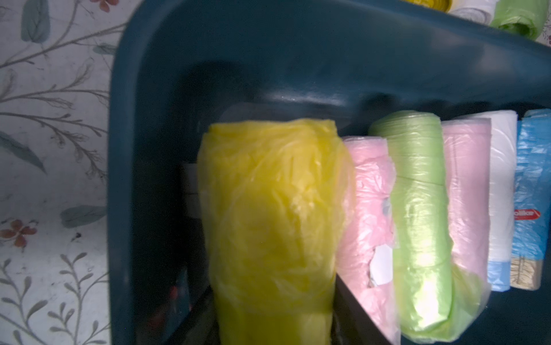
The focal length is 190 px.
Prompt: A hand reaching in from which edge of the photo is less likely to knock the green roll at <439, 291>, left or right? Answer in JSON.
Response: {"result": "left"}

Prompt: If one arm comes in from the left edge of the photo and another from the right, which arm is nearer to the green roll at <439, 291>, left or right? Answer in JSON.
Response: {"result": "right"}

